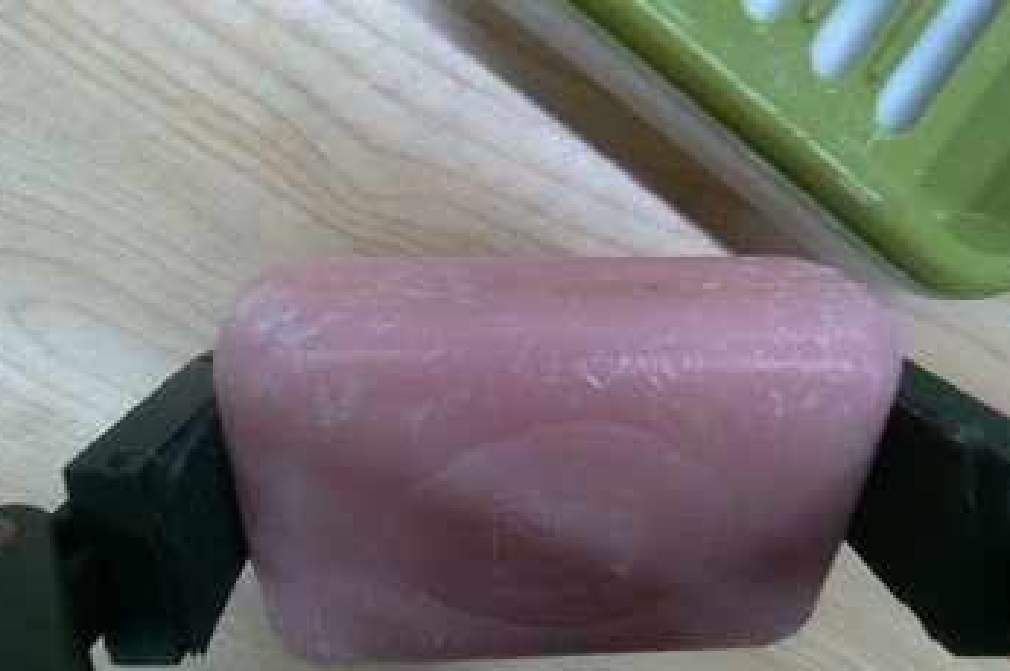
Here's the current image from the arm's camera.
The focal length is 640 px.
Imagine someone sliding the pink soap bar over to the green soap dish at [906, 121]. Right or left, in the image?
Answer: Right
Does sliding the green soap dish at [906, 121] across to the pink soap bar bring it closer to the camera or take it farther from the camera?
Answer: Closer
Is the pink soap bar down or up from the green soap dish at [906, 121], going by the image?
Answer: Down
